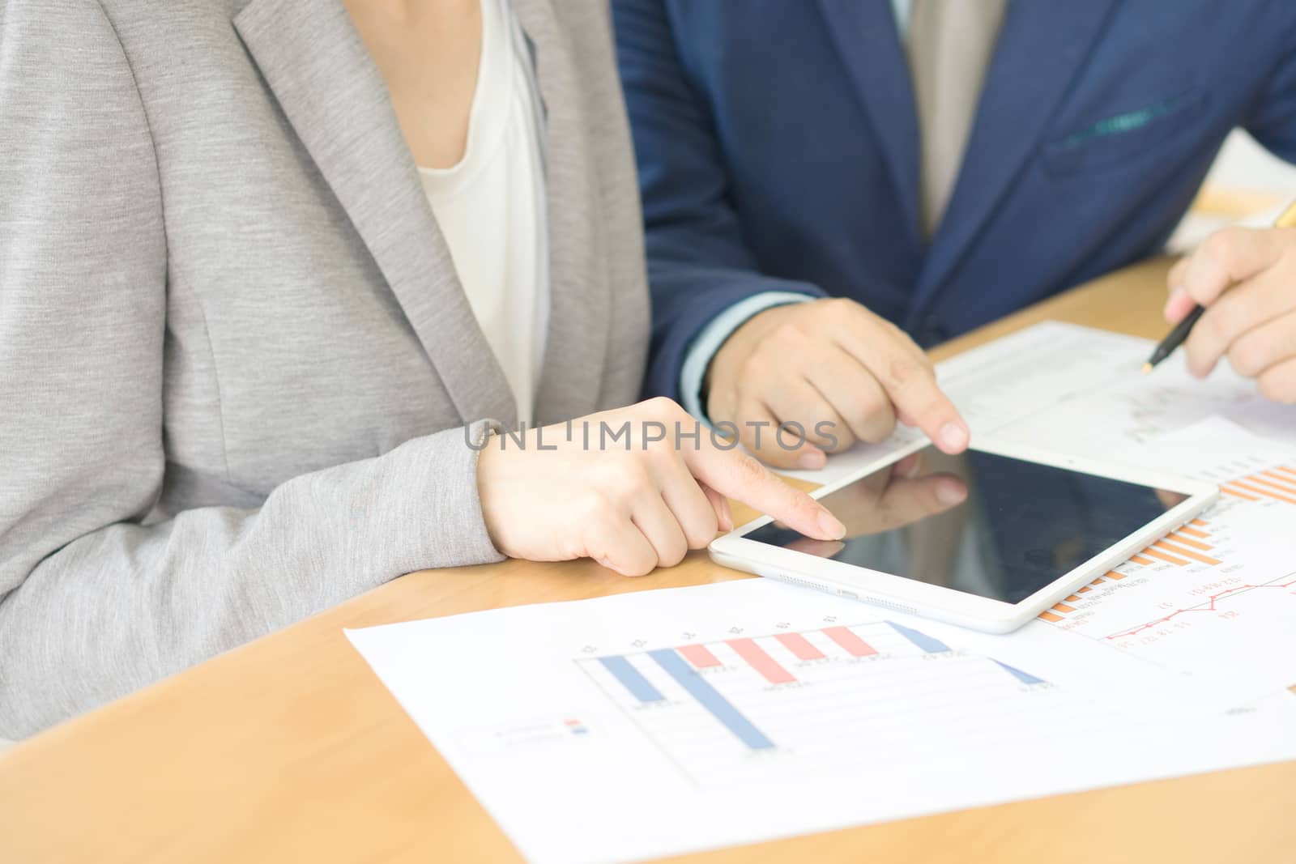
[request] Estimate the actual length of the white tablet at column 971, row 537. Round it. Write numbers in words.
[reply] twenty-three centimetres
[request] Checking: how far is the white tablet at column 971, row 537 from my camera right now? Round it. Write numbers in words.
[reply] eighty-two centimetres
